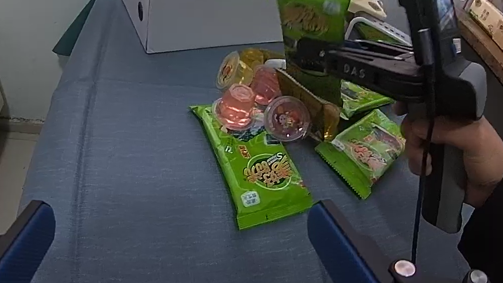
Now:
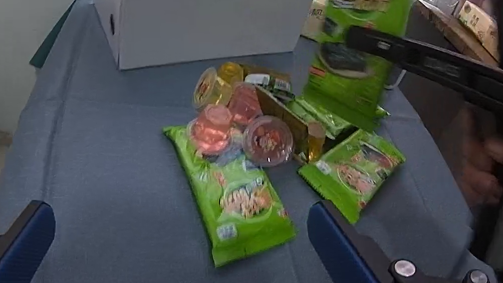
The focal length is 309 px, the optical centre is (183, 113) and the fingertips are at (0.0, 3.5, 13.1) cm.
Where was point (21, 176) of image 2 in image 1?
[57, 148]
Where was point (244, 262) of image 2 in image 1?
[266, 227]
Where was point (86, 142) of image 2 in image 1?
[118, 119]
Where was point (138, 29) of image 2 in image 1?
[166, 16]
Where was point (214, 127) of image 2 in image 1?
[237, 106]
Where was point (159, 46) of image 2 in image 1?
[185, 32]
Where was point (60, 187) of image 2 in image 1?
[94, 160]
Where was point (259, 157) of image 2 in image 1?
[278, 133]
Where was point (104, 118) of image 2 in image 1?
[135, 97]
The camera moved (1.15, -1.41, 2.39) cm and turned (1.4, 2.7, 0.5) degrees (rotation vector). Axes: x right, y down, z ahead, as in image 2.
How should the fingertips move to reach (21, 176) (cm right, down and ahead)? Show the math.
In image 1: (57, 148)
Lens distortion: too large to triangulate
Depth by eye ≈ 24.6 cm
Right of the camera ≈ -14.6 cm
Down from the camera ≈ 5.6 cm
From the fingertips = (right, down, depth) - fingertips = (-14.6, 5.6, 24.6) - (0.0, 3.5, 13.1) = (-14.6, 2.1, 11.5) cm
Between the fingers? no
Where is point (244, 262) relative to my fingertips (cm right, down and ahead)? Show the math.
In image 1: (266, 227)
Lens distortion: too large to triangulate
Depth by eye ≈ 22.2 cm
Right of the camera ≈ 4.9 cm
Down from the camera ≈ 11.9 cm
From the fingertips = (right, down, depth) - fingertips = (4.9, 11.9, 22.2) - (0.0, 3.5, 13.1) = (4.9, 8.4, 9.1) cm
Between the fingers? no
